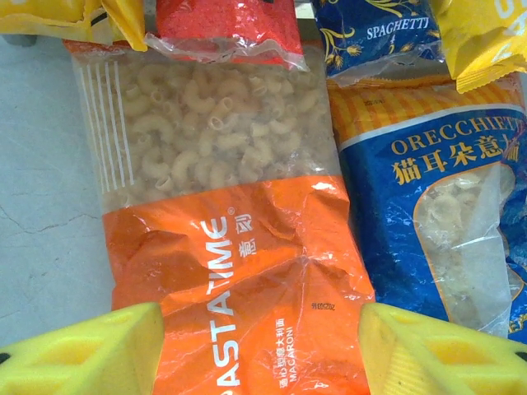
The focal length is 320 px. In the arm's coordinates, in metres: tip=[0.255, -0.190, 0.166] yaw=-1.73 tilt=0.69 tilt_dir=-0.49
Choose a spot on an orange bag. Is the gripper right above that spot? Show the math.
Orange bag: pixel (239, 271)
Spot straight below the gripper: (213, 290)
Offset right in the image ≈ 0.016 m
Offset up in the image ≈ 0.011 m
Image right, in the arm's axes = (cos(yaw), sin(yaw)) = (cos(-1.73), sin(-1.73)) = (-0.159, -0.987)
Image up, in the arm's axes = (-sin(yaw), cos(yaw)) = (0.987, -0.159)
Move = offset right × image right + offset up × image up = 0.016 × (-0.159, -0.987) + 0.011 × (0.987, -0.159) = (0.008, -0.018) m
Goal = tip + move = (0.255, -0.190) + (0.008, -0.018) = (0.263, -0.208) m
Distance to move = √(0.008² + (-0.018)²) = 0.01970 m
Lined up (within 0.02 m)? 0.01970 < 0.02, so yes
